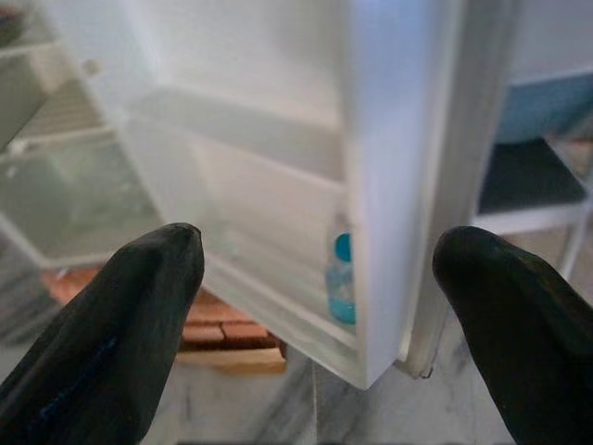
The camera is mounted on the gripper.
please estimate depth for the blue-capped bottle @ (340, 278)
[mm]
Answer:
Somewhere near 452mm.
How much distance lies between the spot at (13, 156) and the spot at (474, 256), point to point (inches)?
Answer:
34.8in or so.
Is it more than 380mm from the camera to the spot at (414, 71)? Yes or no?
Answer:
No.
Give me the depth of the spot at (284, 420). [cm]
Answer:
76.6cm, roughly.
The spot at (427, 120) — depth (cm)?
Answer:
Estimated at 24.3cm.
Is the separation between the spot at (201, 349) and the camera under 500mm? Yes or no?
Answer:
No.
